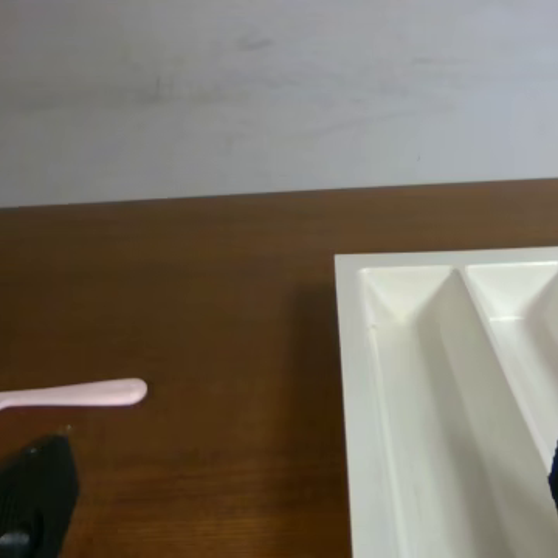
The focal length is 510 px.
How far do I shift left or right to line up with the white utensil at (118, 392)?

Left 136mm

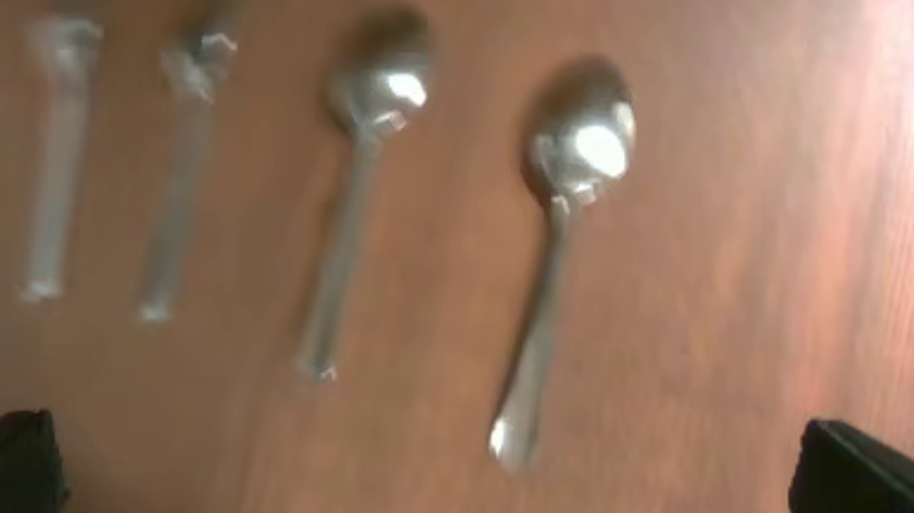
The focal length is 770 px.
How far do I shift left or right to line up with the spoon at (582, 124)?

Right 74mm

